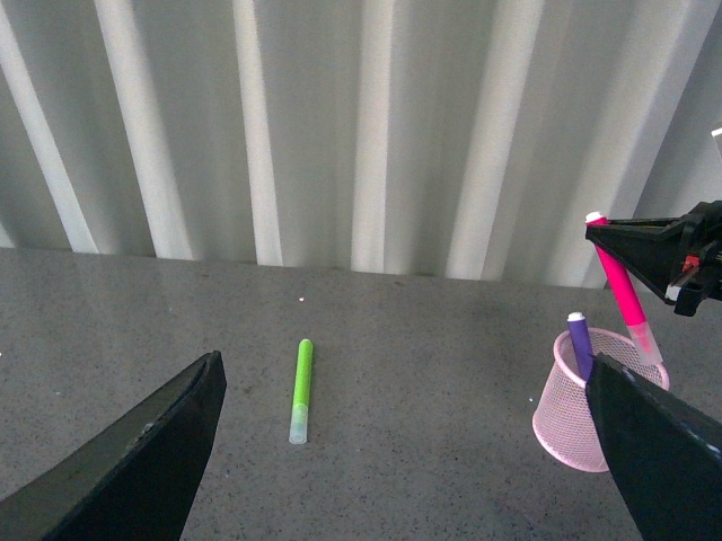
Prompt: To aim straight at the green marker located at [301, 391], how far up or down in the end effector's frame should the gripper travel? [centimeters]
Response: 25.6 down

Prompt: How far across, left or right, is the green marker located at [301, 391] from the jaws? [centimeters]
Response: 6.8 to the left

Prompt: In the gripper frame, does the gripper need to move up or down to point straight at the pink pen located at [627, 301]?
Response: down

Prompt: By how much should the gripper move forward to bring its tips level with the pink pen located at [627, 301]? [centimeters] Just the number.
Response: 21.2

